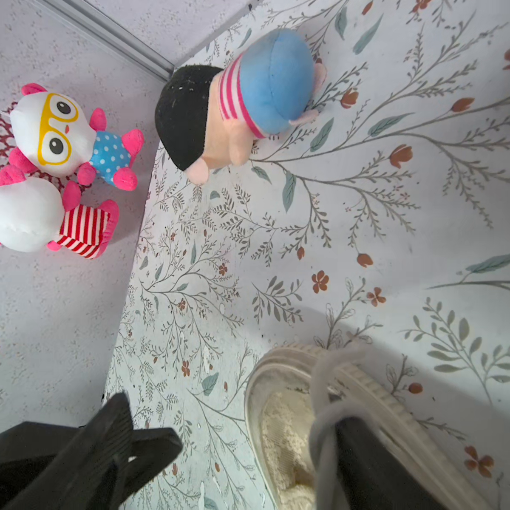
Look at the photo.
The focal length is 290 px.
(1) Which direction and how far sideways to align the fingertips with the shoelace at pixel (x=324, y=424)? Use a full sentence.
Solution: Relative to the jaws, the side-to-side position of the shoelace at pixel (x=324, y=424) is 3.2 cm to the right.
